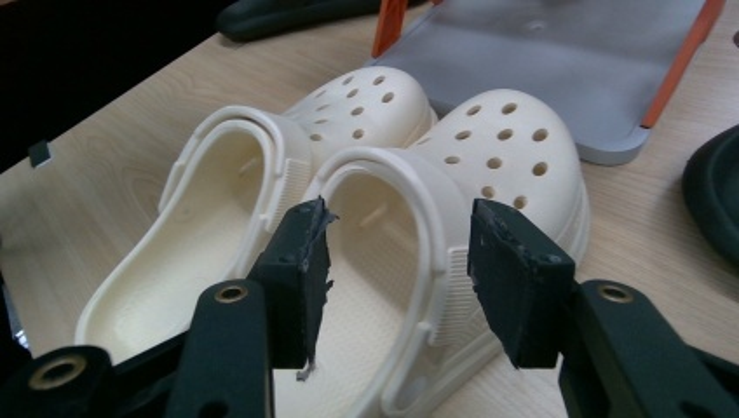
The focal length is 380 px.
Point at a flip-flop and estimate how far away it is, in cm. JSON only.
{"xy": [213, 213], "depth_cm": 24.5}
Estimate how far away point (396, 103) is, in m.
0.236
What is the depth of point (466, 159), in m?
0.188
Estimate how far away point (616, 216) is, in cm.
22.5
